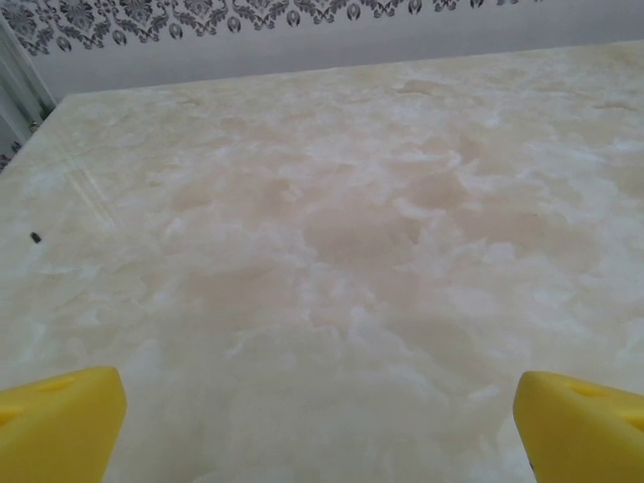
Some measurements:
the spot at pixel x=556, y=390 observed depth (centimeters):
7.9
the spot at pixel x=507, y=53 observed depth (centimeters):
38.8
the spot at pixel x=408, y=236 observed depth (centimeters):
23.9
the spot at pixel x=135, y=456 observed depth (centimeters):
17.0
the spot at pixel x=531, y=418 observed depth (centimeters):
8.7
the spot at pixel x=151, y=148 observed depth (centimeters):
33.2
